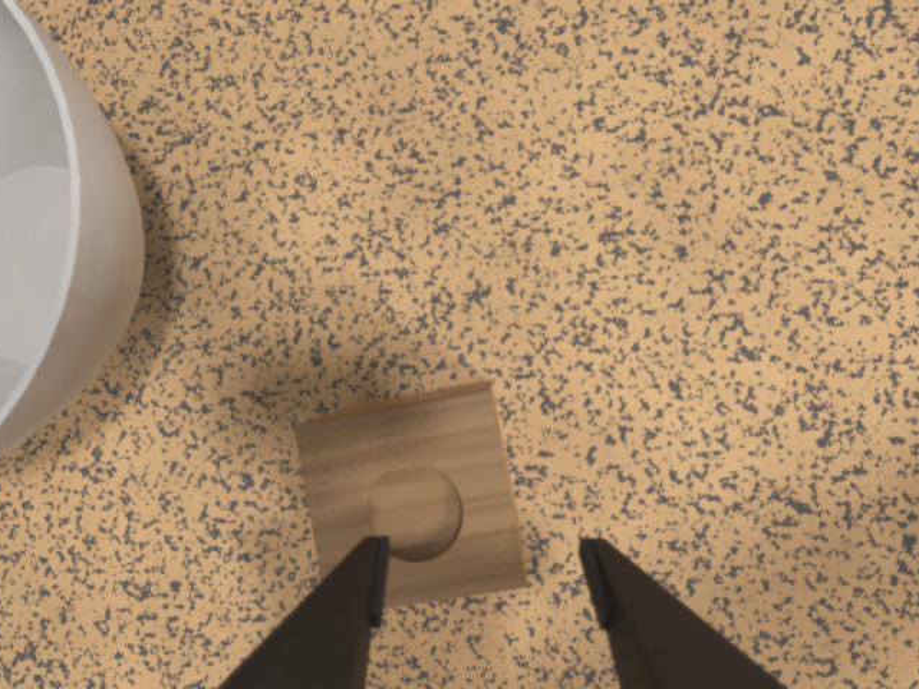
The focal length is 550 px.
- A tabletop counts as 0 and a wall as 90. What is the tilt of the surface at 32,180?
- 0°
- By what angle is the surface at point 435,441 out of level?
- 0°
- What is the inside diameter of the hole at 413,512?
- 3.0 centimetres
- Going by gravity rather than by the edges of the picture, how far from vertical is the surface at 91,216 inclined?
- 8°
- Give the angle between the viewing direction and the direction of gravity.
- 4°
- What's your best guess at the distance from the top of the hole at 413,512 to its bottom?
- 0.4 centimetres
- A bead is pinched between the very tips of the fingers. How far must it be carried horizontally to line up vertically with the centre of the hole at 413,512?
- 2.2 centimetres
